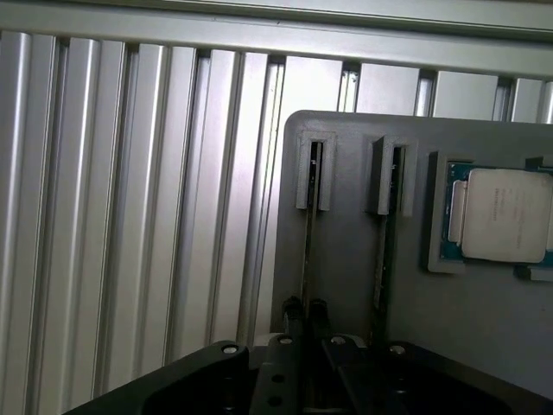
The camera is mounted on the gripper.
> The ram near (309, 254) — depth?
About 16.9 cm
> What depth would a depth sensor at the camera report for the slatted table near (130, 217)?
About 18.8 cm
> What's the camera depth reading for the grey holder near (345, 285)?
About 17.3 cm
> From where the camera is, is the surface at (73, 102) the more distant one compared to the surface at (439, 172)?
Yes
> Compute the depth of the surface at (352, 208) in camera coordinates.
About 17.2 cm
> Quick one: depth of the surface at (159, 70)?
About 18.4 cm
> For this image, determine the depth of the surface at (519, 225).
About 15.4 cm
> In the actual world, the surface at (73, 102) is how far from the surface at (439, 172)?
About 19.7 cm
